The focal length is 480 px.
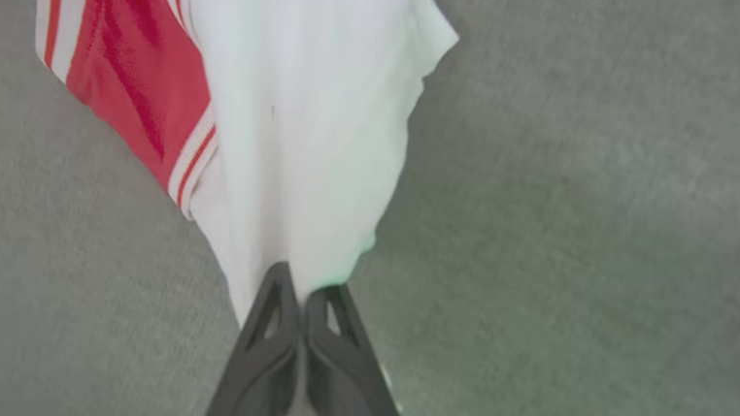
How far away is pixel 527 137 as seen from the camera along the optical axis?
0.544 ft

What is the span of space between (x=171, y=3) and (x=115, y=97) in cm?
5.4

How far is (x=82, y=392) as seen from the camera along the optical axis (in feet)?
0.660

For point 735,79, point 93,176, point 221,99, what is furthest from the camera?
point 93,176

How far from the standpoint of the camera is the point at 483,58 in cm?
16.8

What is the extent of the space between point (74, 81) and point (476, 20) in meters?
0.149

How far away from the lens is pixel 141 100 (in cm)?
16.7

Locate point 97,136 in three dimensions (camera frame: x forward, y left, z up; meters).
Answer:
(0.192, 0.117, 0.031)

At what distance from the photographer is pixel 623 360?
16.3cm

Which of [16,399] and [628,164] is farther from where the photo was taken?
[16,399]

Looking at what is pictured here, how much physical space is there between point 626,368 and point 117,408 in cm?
19.4

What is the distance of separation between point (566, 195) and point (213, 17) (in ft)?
0.397

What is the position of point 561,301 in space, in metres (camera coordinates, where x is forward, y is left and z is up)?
(0.165, -0.060, -0.029)

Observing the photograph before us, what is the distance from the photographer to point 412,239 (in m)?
0.171

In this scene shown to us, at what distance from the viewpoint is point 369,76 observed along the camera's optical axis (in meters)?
0.121

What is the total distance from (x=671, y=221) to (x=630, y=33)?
60mm

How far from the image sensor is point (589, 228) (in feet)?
0.537

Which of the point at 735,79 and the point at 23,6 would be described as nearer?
the point at 735,79

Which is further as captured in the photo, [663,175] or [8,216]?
[8,216]

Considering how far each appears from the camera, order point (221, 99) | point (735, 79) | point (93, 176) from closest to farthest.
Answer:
point (221, 99), point (735, 79), point (93, 176)

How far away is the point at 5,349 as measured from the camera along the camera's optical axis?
21.1cm

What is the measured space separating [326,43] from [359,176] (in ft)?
0.119

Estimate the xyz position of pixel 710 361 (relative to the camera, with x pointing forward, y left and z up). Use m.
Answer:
(0.160, -0.100, -0.046)
